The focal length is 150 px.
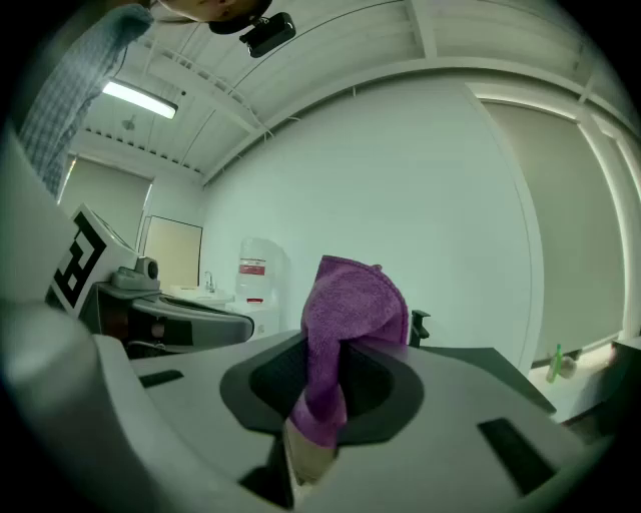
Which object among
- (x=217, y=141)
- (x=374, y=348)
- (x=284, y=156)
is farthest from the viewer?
(x=217, y=141)

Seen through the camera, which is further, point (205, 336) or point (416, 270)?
point (416, 270)

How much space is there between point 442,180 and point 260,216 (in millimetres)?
1452

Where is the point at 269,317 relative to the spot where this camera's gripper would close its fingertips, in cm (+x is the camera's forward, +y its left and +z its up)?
(88.6, 36.9, -37.9)

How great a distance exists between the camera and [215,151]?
6.028 feet

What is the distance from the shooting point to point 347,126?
1005 millimetres

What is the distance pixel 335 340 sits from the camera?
8.2 centimetres

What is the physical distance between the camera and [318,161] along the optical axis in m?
1.099

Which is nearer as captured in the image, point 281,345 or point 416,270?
point 281,345

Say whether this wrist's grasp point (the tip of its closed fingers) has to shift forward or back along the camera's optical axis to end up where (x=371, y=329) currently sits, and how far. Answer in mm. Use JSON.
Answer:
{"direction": "back", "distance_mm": 25}

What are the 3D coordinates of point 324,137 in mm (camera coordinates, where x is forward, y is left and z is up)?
(1111, -8, 1023)

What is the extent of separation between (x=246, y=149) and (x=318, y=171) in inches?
62.87

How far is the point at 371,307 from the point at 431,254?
2.520 ft

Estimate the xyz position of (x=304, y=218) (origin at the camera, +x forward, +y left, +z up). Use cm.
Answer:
(108.9, 13.3, 27.3)

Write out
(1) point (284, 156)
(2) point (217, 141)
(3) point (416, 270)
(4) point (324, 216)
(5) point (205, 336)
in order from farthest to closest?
(2) point (217, 141)
(1) point (284, 156)
(4) point (324, 216)
(3) point (416, 270)
(5) point (205, 336)

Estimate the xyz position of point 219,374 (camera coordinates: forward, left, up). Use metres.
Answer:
(0.039, 0.037, -0.042)

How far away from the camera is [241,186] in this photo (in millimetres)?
1713

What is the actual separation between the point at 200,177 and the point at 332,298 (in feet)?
12.387

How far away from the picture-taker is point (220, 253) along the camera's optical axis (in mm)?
1769

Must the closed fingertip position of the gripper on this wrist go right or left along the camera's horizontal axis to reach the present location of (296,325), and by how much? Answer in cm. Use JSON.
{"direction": "left", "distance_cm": 17.9}

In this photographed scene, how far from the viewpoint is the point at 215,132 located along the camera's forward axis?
1.492 meters

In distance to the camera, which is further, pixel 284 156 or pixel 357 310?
pixel 284 156

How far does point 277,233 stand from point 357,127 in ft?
3.515

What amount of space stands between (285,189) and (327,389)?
4.541 feet

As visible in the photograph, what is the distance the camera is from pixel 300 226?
1100mm

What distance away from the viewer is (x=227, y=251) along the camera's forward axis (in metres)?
1.661

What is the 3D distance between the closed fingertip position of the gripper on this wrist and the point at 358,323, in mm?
40
